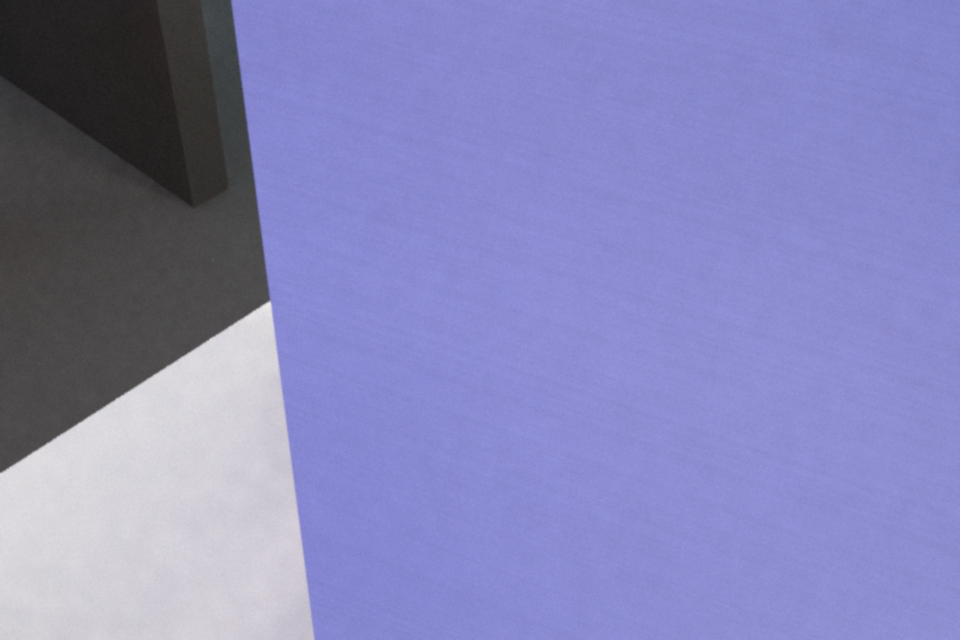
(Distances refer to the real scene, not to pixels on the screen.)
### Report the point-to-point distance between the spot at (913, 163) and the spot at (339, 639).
10.6 in

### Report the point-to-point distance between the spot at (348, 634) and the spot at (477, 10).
9.6 in

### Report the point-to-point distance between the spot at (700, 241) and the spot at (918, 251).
1.6 in

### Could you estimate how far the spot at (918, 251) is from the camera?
The camera is 8.1 in from the spot at (918, 251).

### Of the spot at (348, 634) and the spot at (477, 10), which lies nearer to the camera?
It looks like the spot at (477, 10) is nearer.

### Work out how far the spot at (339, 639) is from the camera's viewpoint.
15.5 in or so.

